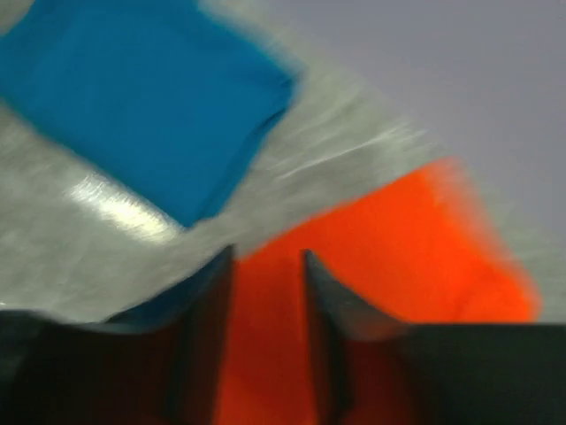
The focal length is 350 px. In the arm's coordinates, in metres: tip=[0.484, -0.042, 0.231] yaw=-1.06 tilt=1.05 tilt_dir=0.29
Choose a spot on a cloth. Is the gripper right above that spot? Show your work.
Cloth: pixel (160, 95)
Spot straight below the gripper: (200, 257)
Offset right in the image ≈ -0.049 m
Offset up in the image ≈ 0.152 m
Image right, in the arm's axes = (cos(yaw), sin(yaw)) = (cos(-1.06), sin(-1.06)) = (0.489, -0.872)
Image up, in the arm's axes = (-sin(yaw), cos(yaw)) = (0.872, 0.489)
Move = offset right × image right + offset up × image up = -0.049 × (0.489, -0.872) + 0.152 × (0.872, 0.489) = (0.109, 0.117) m
New position = tip + move = (0.484, -0.042) + (0.109, 0.117) = (0.593, 0.075) m
Length of the move = √(0.109² + 0.117²) = 0.160 m
Lined up (within 0.02 m)? 0.160 ≥ 0.02, so no
